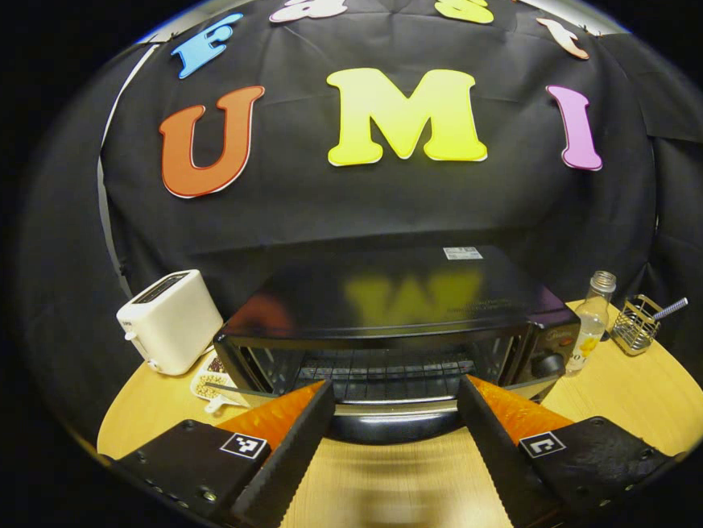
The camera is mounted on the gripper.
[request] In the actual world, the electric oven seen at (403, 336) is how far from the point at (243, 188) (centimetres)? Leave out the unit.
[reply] 49.8
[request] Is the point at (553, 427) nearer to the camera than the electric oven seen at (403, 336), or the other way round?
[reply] point at (553, 427)
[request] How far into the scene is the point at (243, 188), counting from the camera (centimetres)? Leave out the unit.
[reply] 50.7
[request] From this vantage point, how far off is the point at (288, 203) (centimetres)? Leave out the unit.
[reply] 51.3
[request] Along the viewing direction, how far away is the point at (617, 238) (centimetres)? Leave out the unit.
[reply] 45.1
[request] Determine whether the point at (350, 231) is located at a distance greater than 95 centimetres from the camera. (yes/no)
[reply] No
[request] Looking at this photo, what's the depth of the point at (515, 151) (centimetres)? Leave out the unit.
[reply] 42.6
